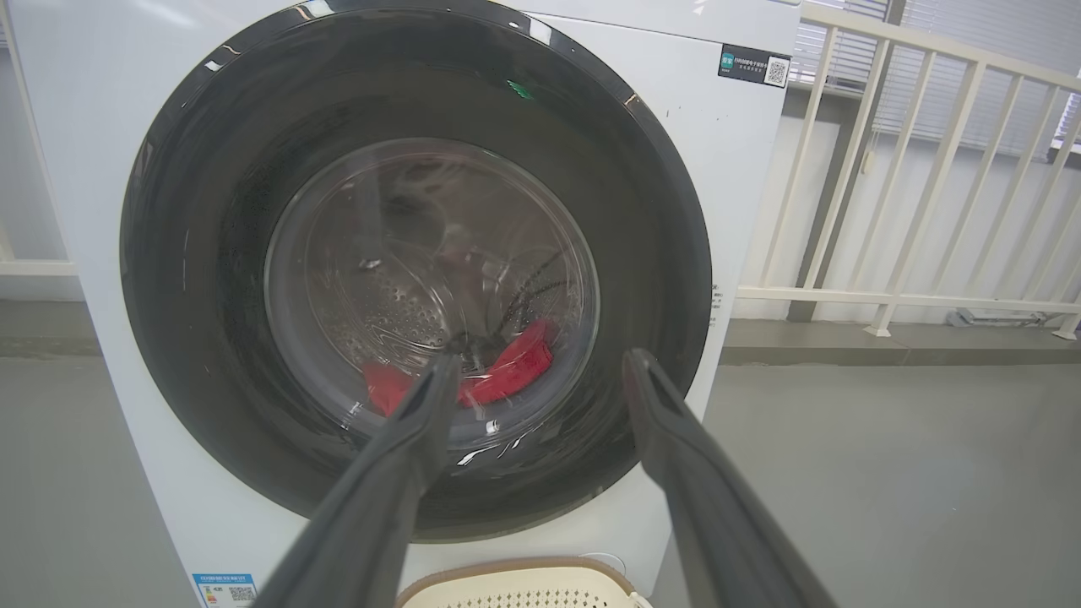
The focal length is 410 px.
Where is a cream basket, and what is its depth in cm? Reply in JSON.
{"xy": [515, 583], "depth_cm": 48.0}
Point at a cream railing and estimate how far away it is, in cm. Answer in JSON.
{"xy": [939, 168], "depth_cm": 118.8}
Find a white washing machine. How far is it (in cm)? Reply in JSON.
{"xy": [743, 168], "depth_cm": 36.4}
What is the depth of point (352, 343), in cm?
44.5
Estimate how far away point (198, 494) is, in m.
0.395
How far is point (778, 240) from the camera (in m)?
1.373
